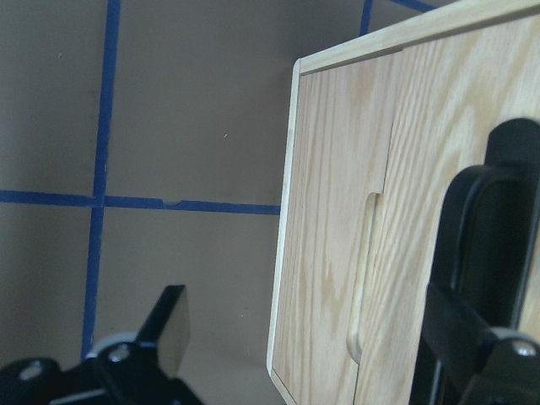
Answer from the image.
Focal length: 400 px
Hand frame: the handle at pixel (x=506, y=193)'s up/down offset from the tool axis? [centimetres] Count up as positive.
Answer:
+4.1
Need to know: does aligning with the handle at pixel (x=506, y=193) require a leftward move of the jaws?
Answer:
No.
How far forward until the jaws are level with the handle at pixel (x=506, y=193)? [centimetres]
Answer:
0.9
